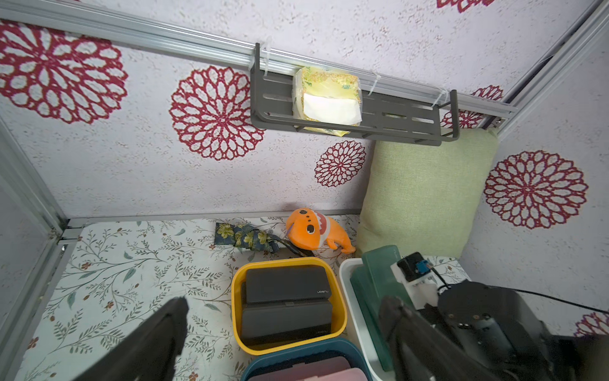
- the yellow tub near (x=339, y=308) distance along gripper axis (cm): 25
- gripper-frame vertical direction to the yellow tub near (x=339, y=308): down
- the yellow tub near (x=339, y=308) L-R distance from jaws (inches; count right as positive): 4
